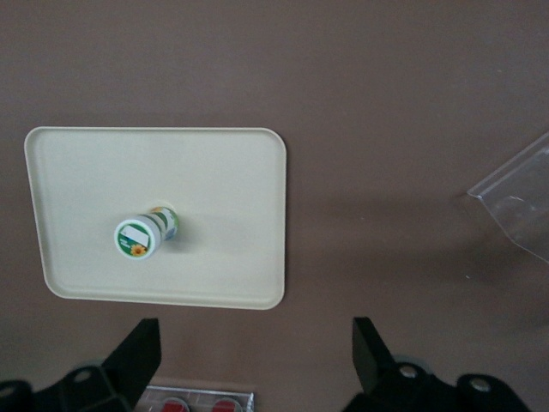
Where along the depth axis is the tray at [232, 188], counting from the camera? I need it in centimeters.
The camera is 47.4 centimeters from the tray at [232, 188].
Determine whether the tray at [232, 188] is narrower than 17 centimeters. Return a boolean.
False
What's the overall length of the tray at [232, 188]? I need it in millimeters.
Approximately 383 millimeters.
